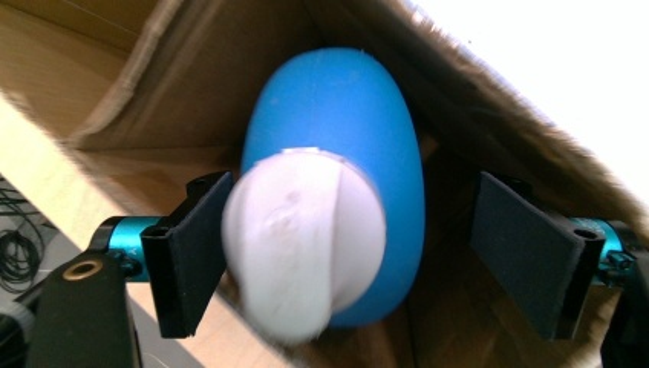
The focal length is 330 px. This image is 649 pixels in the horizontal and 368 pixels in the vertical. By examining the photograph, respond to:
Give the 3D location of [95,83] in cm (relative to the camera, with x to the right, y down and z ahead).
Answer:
(-10.6, -4.7, 15.3)

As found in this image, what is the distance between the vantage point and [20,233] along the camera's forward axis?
3.709 ft

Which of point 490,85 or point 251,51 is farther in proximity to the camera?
point 251,51

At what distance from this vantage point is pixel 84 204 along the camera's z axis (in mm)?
323

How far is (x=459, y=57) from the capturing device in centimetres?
8.0

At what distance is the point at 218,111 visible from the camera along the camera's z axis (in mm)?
159

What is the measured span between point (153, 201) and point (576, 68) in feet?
0.870

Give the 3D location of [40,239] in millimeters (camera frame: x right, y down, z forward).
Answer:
(-985, 193, 1142)

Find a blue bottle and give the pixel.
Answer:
(348, 138)

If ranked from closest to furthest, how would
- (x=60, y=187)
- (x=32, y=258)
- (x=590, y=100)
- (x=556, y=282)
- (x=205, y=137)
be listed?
(x=556, y=282)
(x=205, y=137)
(x=590, y=100)
(x=60, y=187)
(x=32, y=258)

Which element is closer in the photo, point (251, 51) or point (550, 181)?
point (550, 181)

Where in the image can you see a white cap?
(306, 236)

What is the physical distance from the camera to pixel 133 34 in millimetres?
209

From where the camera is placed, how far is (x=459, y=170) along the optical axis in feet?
0.776

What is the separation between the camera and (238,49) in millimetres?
136

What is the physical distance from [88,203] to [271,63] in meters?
0.269

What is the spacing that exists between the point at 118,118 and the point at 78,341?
3.06 inches

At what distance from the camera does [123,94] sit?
0.329ft

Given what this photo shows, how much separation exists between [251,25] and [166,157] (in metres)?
0.065
